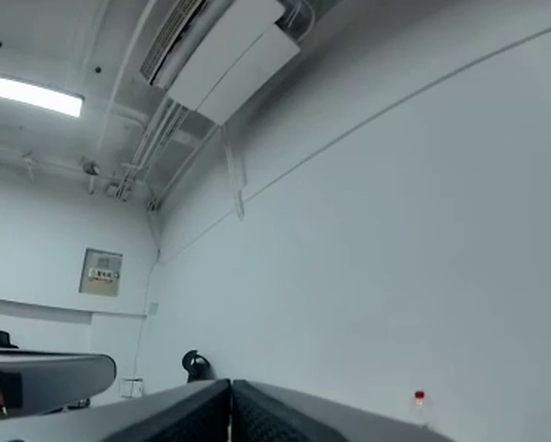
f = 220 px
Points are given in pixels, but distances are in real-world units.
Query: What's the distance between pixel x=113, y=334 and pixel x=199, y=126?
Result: about 2.61 m
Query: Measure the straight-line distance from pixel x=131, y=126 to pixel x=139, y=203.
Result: about 1.19 m
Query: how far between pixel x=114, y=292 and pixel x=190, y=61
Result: about 2.50 m
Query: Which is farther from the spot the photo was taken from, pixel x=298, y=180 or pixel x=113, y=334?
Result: pixel x=113, y=334
